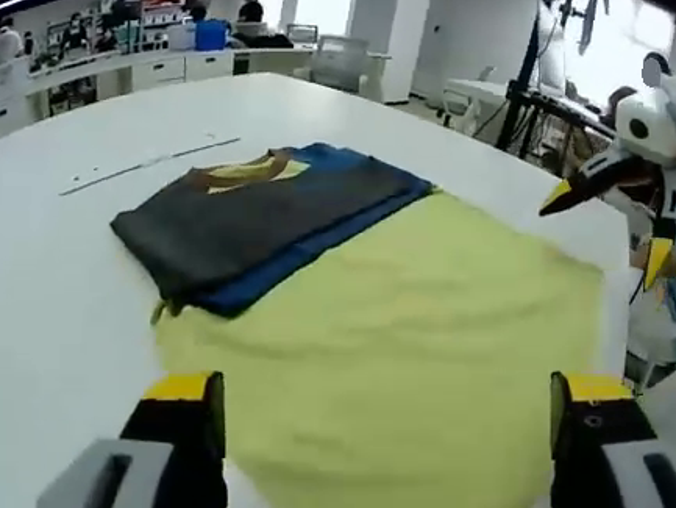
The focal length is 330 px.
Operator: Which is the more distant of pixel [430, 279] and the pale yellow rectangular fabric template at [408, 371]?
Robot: pixel [430, 279]
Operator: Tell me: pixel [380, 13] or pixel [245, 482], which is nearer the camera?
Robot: pixel [245, 482]
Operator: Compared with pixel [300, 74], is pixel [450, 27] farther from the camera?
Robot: yes
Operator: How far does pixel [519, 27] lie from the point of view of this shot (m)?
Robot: 3.30 m
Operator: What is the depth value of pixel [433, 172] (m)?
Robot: 0.45 m
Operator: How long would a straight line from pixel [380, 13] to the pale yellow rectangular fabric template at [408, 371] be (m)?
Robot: 4.73 m
